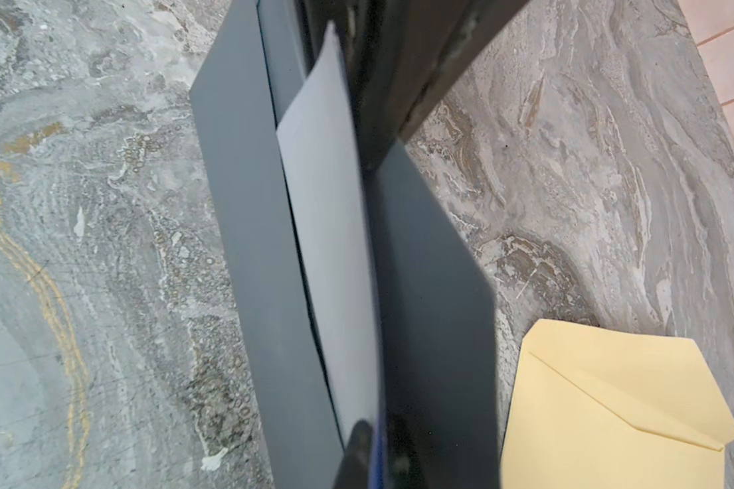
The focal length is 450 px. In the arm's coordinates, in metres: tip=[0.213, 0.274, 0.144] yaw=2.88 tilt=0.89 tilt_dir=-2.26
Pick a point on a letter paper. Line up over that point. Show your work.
Letter paper: at (333, 223)
Where the gripper would land: (263, 394)
Gap right in the image ≈ -0.017 m (as if seen from straight overhead; perspective puts the point's pixel right of the landing spot)
Gap up in the image ≈ 0.042 m
Image right, in the arm's axes = (cos(yaw), sin(yaw)) = (cos(2.88), sin(2.88)) = (-0.966, 0.259)
Image up, in the arm's axes = (-sin(yaw), cos(yaw)) = (-0.259, -0.966)
Move = gap right × image right + gap up × image up = -0.017 × (-0.966, 0.259) + 0.042 × (-0.259, -0.966) = (0.006, -0.045) m
Goal = tip + move = (0.213, 0.274) + (0.006, -0.045) = (0.219, 0.229) m
Distance to move = √(0.006² + (-0.045)²) = 0.045 m
Lined up before moving (within 0.02 m)? 0.045 ≥ 0.02, so no
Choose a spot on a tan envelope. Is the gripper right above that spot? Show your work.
Tan envelope: at (614, 460)
Where the gripper would land: (263, 394)
Gap right in the image ≈ 0.246 m
Gap up in the image ≈ -0.047 m
Image right, in the arm's axes = (cos(yaw), sin(yaw)) = (cos(2.88), sin(2.88)) = (-0.966, 0.259)
Image up, in the arm's axes = (-sin(yaw), cos(yaw)) = (-0.259, -0.966)
Move = gap right × image right + gap up × image up = 0.246 × (-0.966, 0.259) + (-0.047) × (-0.259, -0.966) = (-0.225, 0.109) m
Goal = tip + move = (0.213, 0.274) + (-0.225, 0.109) = (-0.012, 0.383) m
Distance to move = √((-0.225)² + 0.109²) = 0.250 m
Lined up (within 0.02 m)? 0.250 ≥ 0.02, so no
